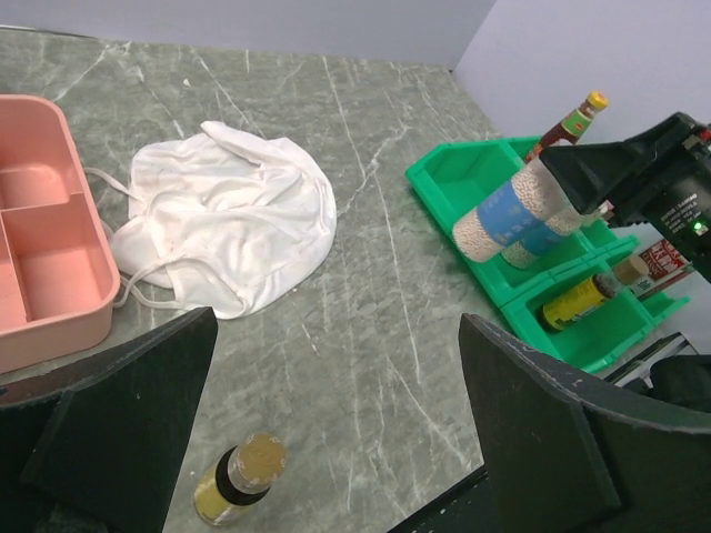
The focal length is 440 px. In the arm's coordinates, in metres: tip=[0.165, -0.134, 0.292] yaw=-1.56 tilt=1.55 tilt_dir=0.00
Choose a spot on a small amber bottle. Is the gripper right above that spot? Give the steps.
Small amber bottle: at (238, 482)
Where the gripper would land: (252, 431)
Offset right in the picture ≈ -0.001 m
Offset up in the picture ≈ -0.025 m
Picture right, in the arm's axes = (cos(yaw), sin(yaw)) = (cos(-1.56), sin(-1.56)) = (0.011, -1.000)
Picture up, in the arm's axes = (-sin(yaw), cos(yaw)) = (1.000, 0.011)
Move = offset right × picture right + offset up × picture up = -0.001 × (0.011, -1.000) + (-0.025) × (1.000, 0.011) = (-0.025, 0.001) m
Goal = tip + move = (0.165, -0.134) + (-0.025, 0.001) = (0.140, -0.133) m
Length of the move = √((-0.025)² + 0.001²) = 0.025 m
Lined up (within 0.02 m)? 0.025 ≥ 0.02, so no
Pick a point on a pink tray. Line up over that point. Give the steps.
Pink tray: at (58, 267)
Where the gripper would land: (252, 431)
Offset right in the picture ≈ -0.177 m
Offset up in the picture ≈ 0.166 m
Picture right, in the arm's axes = (cos(yaw), sin(yaw)) = (cos(-1.56), sin(-1.56)) = (0.011, -1.000)
Picture up, in the arm's axes = (-sin(yaw), cos(yaw)) = (1.000, 0.011)
Move = offset right × picture right + offset up × picture up = -0.177 × (0.011, -1.000) + 0.166 × (1.000, 0.011) = (0.164, 0.179) m
Goal = tip + move = (0.165, -0.134) + (0.164, 0.179) = (0.329, 0.045) m
Length of the move = √(0.164² + 0.179²) = 0.243 m
Already lined up (within 0.02 m)? 0.243 ≥ 0.02, so no
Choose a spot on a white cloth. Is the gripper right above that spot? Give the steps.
White cloth: at (230, 224)
Where the gripper would land: (252, 431)
Offset right in the picture ≈ -0.038 m
Offset up in the picture ≈ 0.245 m
Picture right, in the arm's axes = (cos(yaw), sin(yaw)) = (cos(-1.56), sin(-1.56)) = (0.011, -1.000)
Picture up, in the arm's axes = (-sin(yaw), cos(yaw)) = (1.000, 0.011)
Move = offset right × picture right + offset up × picture up = -0.038 × (0.011, -1.000) + 0.245 × (1.000, 0.011) = (0.245, 0.041) m
Goal = tip + move = (0.165, -0.134) + (0.245, 0.041) = (0.410, -0.093) m
Length of the move = √(0.245² + 0.041²) = 0.248 m
Lined up (within 0.02 m)? 0.248 ≥ 0.02, so no
